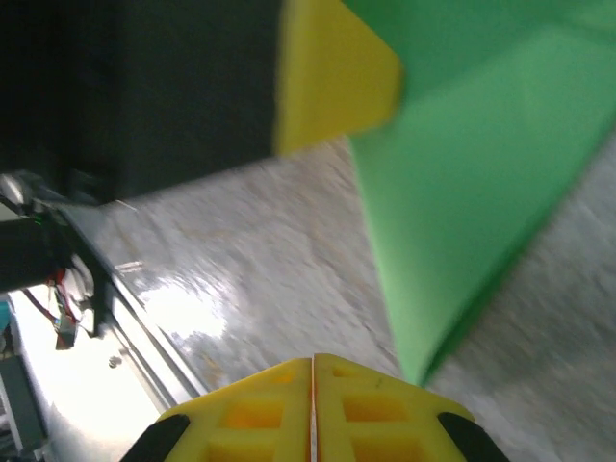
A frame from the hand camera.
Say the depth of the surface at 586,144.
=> 0.074 m
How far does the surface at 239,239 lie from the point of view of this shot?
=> 0.159 m
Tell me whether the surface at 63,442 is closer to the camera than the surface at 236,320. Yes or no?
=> No
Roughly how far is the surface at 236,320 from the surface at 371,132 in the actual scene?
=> 0.107 m
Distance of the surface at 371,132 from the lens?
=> 0.107 m
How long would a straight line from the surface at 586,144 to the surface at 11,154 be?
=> 0.120 m
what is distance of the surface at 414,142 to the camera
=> 0.099 m
